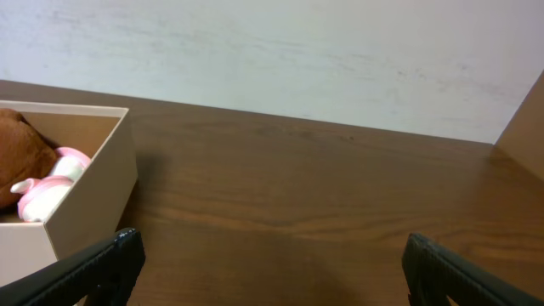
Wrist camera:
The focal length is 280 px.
Question: The brown plush toy at x=27, y=155: how far in front of the fingers, along the direction the hand points in millimeters? Just the number.
Answer: 170

Question: What's the horizontal offset of the brown plush toy at x=27, y=155 from the tool tip in this view in millimeters?
Answer: left: 240

